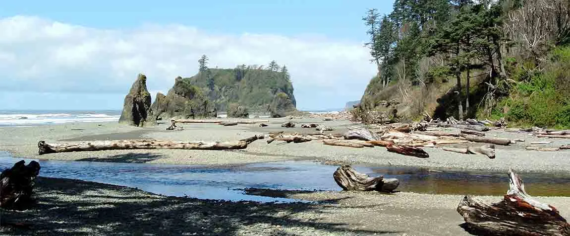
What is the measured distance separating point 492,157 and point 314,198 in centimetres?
984

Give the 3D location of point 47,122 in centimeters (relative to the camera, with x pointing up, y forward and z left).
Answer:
(-61, 5475, 2902)

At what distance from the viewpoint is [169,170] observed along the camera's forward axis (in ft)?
50.8

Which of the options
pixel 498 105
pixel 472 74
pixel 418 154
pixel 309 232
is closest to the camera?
pixel 309 232

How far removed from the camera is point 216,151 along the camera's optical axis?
20.3 meters

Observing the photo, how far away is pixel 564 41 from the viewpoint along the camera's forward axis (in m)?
35.7

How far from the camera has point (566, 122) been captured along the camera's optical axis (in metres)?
27.6

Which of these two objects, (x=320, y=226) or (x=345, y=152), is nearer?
(x=320, y=226)

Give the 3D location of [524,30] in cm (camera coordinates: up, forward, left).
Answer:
(748, 3838, -2055)

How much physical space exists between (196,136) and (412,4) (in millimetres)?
57917

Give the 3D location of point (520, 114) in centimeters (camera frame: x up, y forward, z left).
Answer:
(28, 3131, -1646)

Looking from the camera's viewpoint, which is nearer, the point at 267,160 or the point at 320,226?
the point at 320,226

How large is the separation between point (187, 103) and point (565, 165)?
58189mm

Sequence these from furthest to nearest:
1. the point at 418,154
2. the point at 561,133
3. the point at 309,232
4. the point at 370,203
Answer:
the point at 561,133 > the point at 418,154 > the point at 370,203 > the point at 309,232

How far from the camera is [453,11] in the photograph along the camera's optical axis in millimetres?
69188

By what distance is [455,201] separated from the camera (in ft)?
32.1

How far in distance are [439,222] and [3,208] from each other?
7.60 meters

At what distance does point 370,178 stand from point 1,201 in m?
7.81

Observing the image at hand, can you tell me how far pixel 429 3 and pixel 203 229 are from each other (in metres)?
70.7

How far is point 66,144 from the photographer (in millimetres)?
20062

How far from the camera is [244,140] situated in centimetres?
2205

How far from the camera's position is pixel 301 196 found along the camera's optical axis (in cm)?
1076

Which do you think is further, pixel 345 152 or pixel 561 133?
pixel 561 133
